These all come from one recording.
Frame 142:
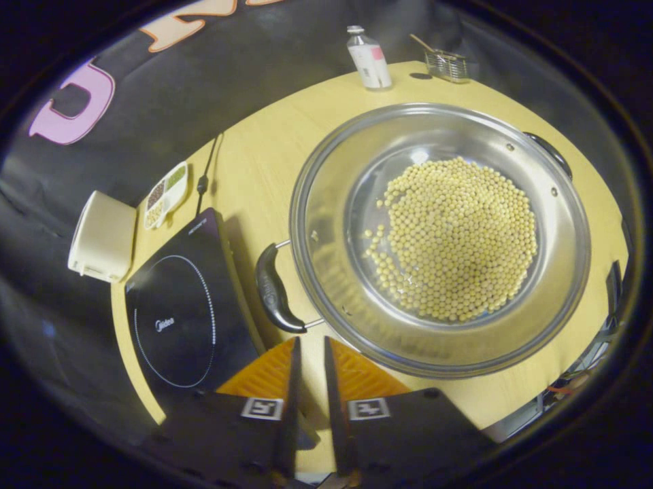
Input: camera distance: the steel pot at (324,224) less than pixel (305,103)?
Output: Yes.
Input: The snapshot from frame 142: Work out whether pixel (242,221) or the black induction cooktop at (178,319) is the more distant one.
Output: pixel (242,221)
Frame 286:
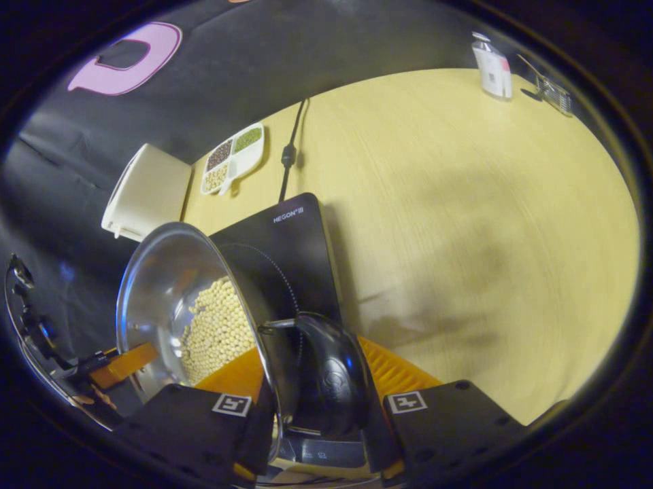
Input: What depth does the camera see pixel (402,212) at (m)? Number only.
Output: 0.227
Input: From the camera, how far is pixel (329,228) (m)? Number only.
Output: 0.256
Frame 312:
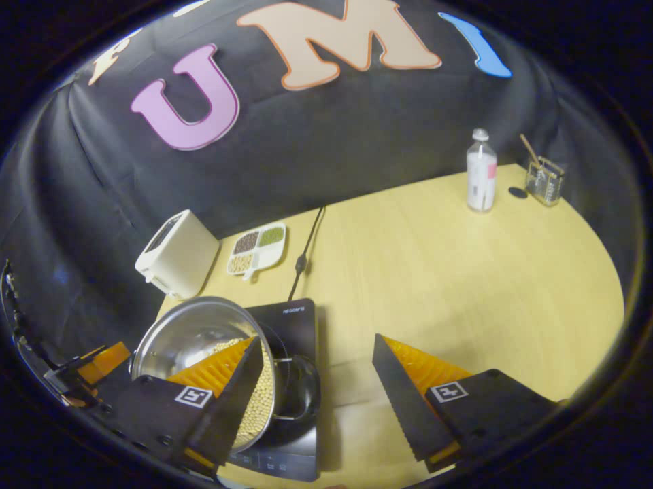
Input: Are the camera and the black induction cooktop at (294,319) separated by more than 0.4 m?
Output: No.
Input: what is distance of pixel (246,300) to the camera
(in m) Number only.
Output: 0.422
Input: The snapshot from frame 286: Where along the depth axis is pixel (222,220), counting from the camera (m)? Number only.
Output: 0.341
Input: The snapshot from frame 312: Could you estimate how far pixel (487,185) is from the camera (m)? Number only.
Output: 0.331
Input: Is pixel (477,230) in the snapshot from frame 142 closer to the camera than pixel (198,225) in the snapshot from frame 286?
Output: Yes.
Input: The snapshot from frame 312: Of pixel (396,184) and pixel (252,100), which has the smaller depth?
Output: pixel (252,100)
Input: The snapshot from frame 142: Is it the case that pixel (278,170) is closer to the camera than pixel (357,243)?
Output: No.
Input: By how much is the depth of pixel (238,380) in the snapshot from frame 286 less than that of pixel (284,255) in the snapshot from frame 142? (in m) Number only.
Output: 0.182
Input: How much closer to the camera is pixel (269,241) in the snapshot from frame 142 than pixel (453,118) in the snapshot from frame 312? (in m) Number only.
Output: 0.109
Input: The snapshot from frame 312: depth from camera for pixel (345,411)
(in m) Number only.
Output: 0.206
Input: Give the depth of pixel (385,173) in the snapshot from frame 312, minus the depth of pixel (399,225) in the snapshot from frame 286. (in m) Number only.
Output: 0.293
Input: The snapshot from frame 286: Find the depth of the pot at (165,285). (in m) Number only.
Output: 0.227
